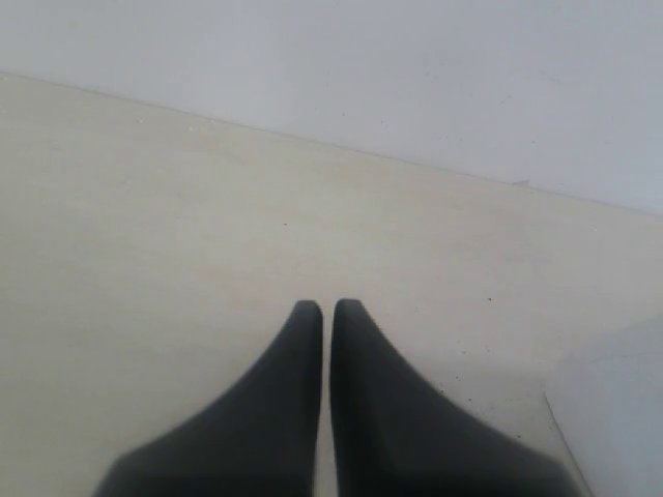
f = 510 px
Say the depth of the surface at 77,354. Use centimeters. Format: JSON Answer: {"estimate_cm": 31.6}
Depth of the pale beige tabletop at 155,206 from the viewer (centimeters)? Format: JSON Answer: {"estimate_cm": 46.7}
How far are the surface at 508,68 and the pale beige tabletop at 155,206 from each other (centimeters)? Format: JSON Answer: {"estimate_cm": 44.3}
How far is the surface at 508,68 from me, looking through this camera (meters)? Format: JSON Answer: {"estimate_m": 0.625}
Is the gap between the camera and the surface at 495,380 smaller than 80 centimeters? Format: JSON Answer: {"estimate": true}
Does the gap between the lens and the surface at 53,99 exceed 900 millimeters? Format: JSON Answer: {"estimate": false}
